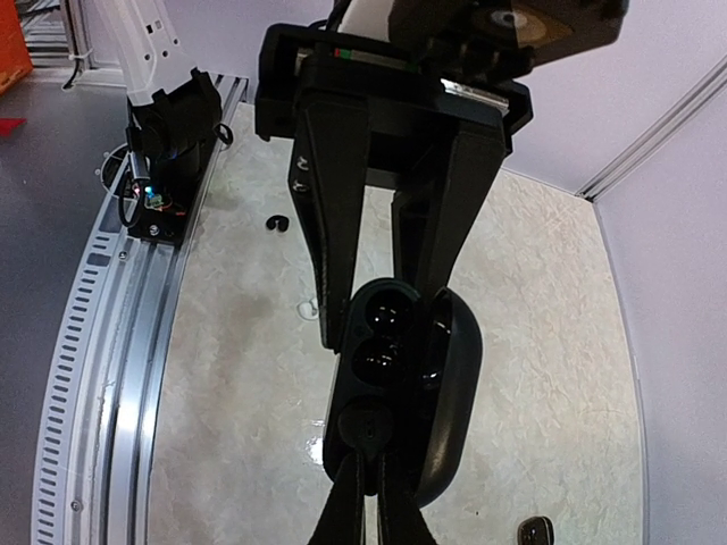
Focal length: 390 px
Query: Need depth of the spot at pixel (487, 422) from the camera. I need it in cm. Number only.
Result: 43.3
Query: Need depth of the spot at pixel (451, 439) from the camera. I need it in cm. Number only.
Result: 9.2
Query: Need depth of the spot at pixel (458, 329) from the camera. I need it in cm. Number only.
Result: 9.9
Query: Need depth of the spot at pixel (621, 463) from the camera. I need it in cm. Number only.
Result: 46.5
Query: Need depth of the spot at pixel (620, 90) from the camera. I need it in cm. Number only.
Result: 51.6
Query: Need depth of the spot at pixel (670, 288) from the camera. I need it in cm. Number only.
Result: 53.5
